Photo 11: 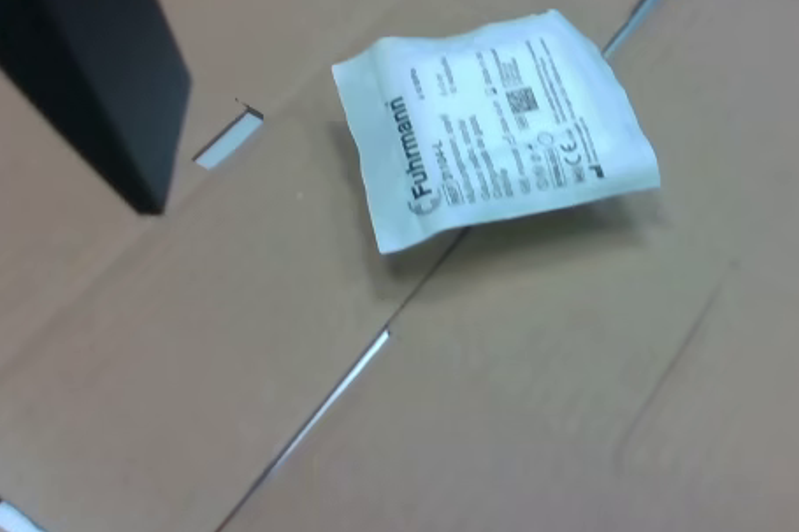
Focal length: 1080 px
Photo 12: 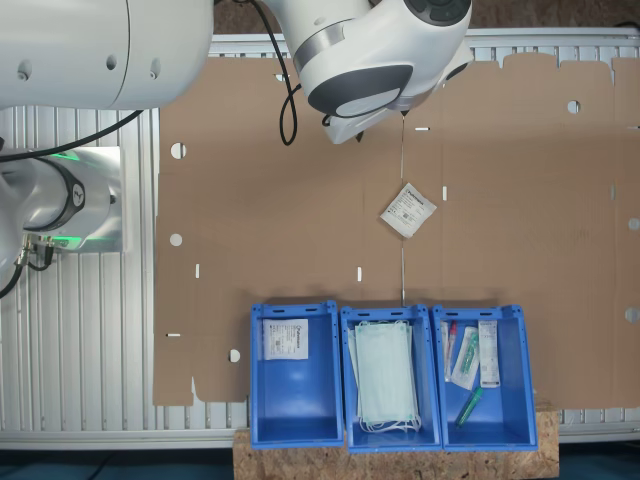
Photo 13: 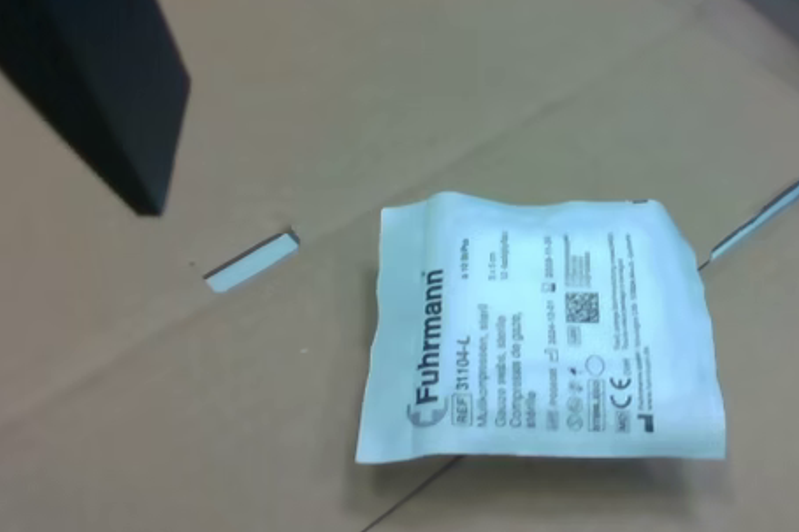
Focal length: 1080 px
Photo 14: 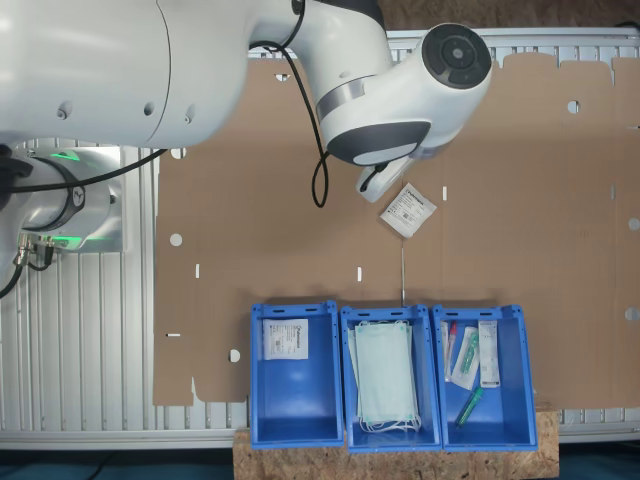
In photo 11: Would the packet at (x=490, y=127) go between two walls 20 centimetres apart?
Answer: Yes
